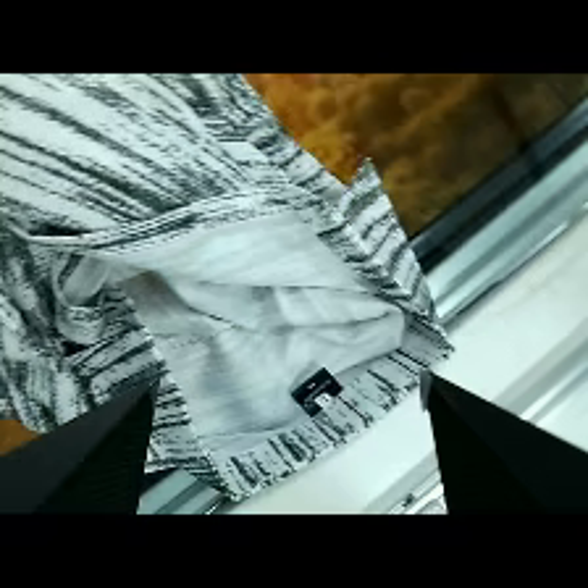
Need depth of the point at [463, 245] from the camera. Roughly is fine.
Around 45 cm
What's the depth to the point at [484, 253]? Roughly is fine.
Around 45 cm
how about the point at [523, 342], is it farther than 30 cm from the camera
Yep
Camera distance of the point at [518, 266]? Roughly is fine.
Around 46 cm
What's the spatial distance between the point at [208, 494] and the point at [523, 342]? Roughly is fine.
Around 25 cm
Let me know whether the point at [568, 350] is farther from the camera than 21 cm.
Yep
